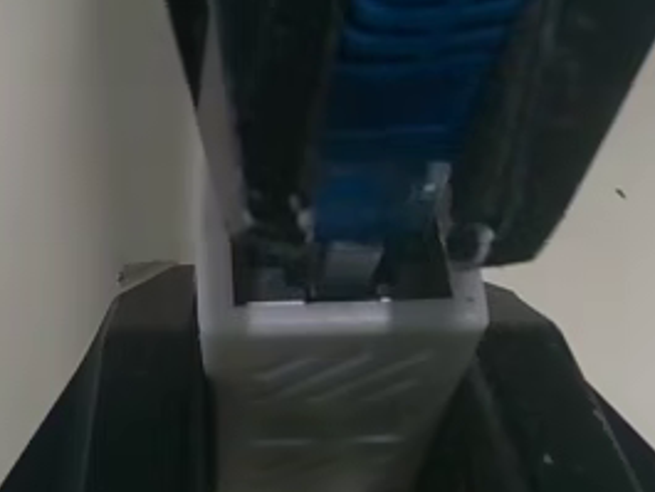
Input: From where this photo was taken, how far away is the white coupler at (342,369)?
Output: It's 7.3 cm away.
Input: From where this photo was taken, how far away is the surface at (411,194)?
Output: It's 6.3 cm away.
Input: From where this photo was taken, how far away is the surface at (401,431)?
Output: It's 8.2 cm away.
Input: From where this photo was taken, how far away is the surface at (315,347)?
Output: It's 7.0 cm away.
